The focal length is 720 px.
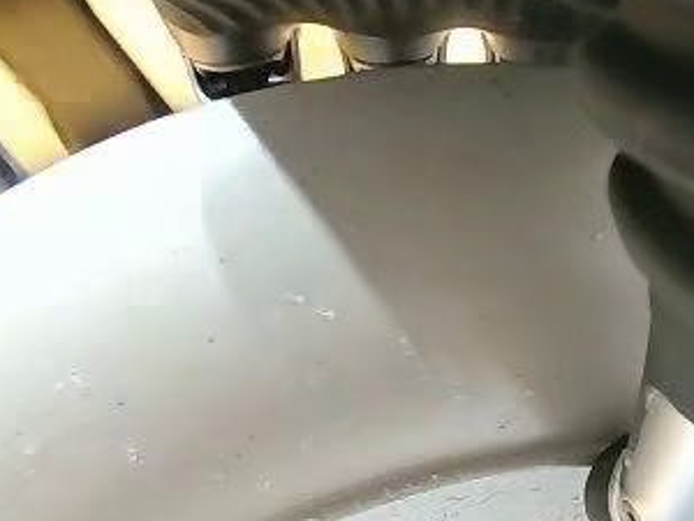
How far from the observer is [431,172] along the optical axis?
9.7cm

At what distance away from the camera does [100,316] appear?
0.324 ft

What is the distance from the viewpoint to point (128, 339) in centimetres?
9.9

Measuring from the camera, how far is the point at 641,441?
0.097 metres

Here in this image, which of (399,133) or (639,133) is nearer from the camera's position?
(639,133)

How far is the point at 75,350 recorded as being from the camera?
100 mm

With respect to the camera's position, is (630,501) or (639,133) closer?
(639,133)

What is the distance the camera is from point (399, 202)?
97 millimetres

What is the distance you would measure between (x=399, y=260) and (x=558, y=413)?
1.31 inches

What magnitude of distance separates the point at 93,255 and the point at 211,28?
0.040 meters

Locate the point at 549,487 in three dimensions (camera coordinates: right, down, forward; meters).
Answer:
(0.036, 0.040, 0.121)

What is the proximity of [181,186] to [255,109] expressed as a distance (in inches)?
0.52

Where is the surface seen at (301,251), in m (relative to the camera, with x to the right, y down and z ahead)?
(-0.006, -0.001, 0.097)

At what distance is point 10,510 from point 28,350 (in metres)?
0.025

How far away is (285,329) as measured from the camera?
98mm

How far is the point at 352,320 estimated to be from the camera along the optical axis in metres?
0.098

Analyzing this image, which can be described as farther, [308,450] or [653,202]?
[308,450]
